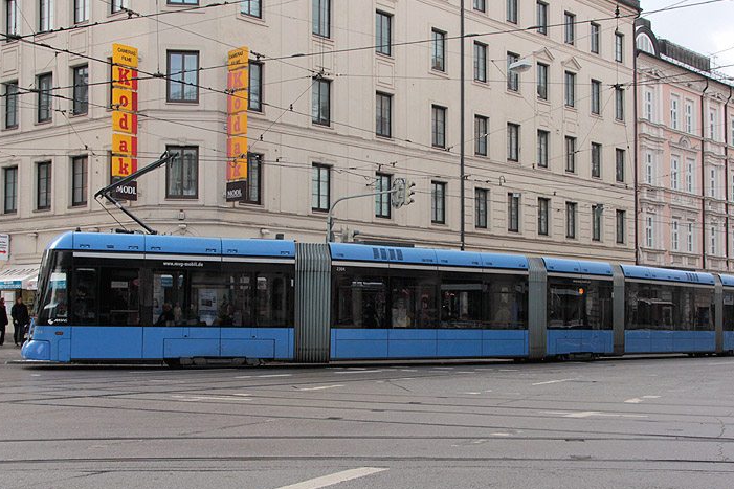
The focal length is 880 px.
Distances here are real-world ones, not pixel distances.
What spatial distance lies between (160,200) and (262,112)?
16.2 ft

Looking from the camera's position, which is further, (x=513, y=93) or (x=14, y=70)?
(x=513, y=93)

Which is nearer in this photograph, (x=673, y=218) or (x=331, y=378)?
(x=331, y=378)

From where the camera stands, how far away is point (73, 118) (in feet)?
108

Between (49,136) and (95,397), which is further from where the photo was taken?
(49,136)

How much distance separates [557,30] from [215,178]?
21.8 metres

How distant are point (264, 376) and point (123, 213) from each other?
45.9 ft

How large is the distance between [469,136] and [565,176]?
296 inches

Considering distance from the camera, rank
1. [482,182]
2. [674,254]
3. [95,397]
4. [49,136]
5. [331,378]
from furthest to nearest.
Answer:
[674,254] > [482,182] > [49,136] > [331,378] > [95,397]

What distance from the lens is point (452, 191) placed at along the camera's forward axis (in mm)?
38876

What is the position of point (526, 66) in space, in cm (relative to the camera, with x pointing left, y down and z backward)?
(-566, -632, -3122)

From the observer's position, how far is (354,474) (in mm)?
7464

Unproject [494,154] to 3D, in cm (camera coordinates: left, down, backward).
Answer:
(-596, -420, -4089)

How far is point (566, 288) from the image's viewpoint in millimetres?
27172

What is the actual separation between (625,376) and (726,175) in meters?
38.8

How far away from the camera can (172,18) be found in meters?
30.7

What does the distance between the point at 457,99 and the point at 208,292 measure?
21.2m

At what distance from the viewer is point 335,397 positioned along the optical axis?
14.4 m

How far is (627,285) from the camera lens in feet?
95.4

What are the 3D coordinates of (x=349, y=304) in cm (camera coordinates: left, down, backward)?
(45, 153, -2245)

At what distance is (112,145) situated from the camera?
29453mm

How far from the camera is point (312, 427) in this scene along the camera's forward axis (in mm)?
10484

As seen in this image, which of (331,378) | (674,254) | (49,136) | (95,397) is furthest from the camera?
(674,254)
